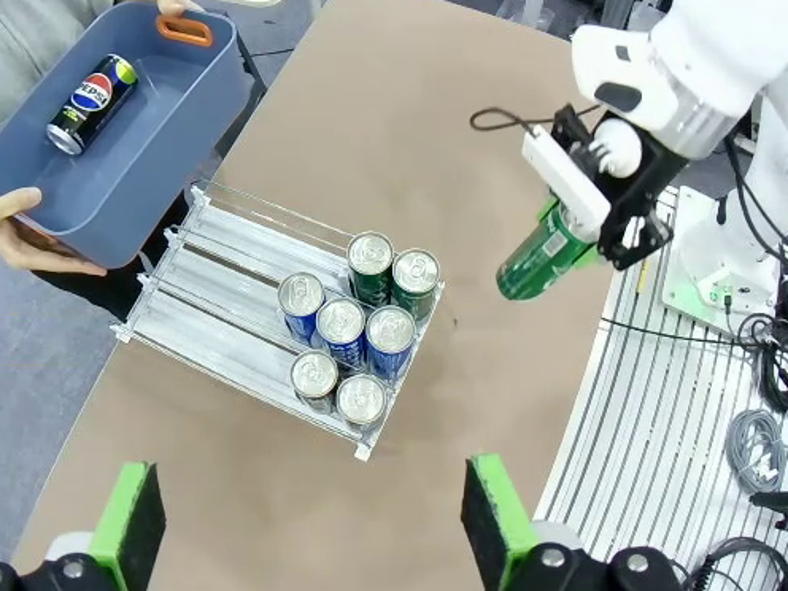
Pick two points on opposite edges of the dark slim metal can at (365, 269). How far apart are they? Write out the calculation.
Physical size ≈ 4.3 cm
Edge pixels: (350, 269), (390, 269)
Size in pixels = 390 - 350 = 40 px
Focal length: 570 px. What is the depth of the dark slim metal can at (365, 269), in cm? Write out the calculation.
Distance from the camera = focal length · physical size / size in pixels = 570 · 4.3 / 40 = 61.3 cm
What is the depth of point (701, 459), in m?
0.738
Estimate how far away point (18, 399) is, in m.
1.690
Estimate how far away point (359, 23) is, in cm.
93.5
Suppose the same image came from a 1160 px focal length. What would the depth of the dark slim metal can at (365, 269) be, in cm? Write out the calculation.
Distance from the camera = focal length · physical size / size in pixels = 1160 · 4.3 / 40 = 124.7 cm
